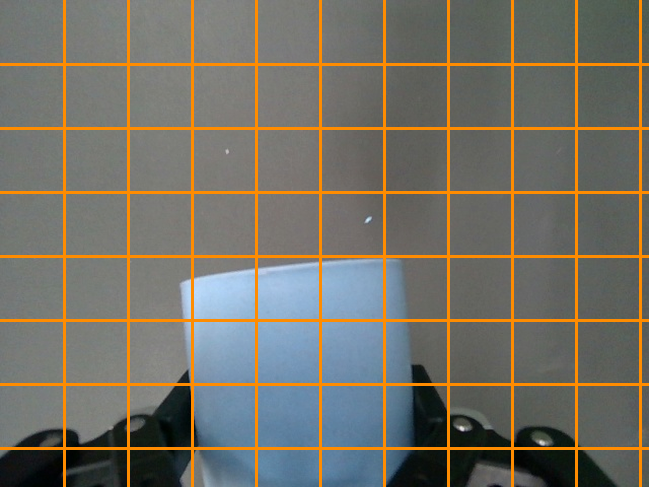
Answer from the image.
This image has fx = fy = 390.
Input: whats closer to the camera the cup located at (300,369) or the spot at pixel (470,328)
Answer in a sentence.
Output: Of the two, the cup located at (300,369) and the spot at pixel (470,328), the one nearest the camera is the cup located at (300,369).
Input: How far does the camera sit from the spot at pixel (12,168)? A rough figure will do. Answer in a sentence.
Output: Relative to the camera, the spot at pixel (12,168) sits at a depth of 361 mm.
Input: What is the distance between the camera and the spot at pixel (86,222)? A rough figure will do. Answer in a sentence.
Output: The spot at pixel (86,222) is at a depth of 372 mm.
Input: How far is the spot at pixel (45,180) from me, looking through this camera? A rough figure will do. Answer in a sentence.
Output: The distance between the lens and the spot at pixel (45,180) is 365 mm.
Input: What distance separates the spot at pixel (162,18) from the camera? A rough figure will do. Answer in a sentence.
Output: The camera is separated from the spot at pixel (162,18) by 365 mm.
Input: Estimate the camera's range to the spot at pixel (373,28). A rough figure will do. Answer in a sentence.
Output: The photo places the spot at pixel (373,28) at a depth of 389 mm.
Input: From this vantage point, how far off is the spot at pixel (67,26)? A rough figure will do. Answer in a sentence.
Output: The spot at pixel (67,26) sits 357 mm from the camera.
